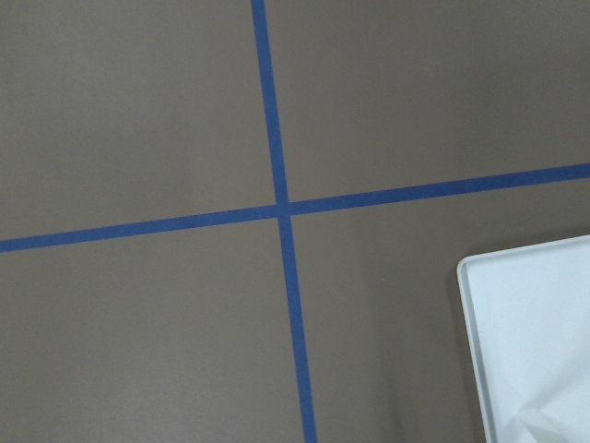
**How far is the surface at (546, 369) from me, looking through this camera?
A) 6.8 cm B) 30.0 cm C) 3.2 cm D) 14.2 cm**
B

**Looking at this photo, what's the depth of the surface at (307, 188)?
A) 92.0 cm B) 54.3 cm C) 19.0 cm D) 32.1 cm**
D

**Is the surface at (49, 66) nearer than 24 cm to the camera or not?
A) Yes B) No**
B

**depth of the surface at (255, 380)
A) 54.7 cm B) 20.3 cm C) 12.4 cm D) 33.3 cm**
D

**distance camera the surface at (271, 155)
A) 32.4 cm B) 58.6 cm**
A

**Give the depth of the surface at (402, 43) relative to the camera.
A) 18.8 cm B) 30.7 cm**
B

